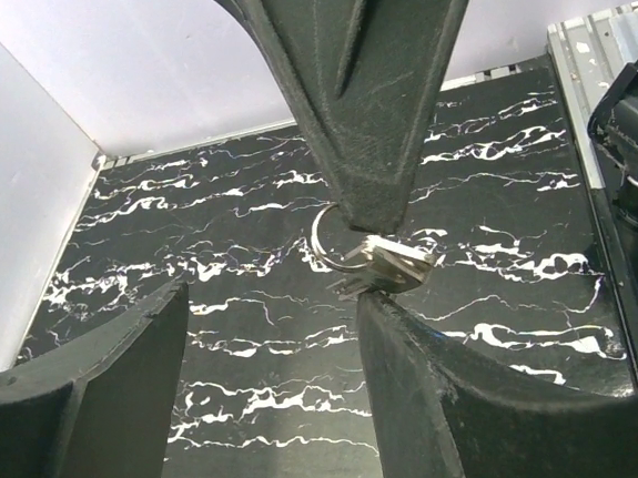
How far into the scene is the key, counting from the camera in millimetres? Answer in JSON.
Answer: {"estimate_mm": 118}
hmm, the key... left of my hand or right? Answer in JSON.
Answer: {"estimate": "right"}
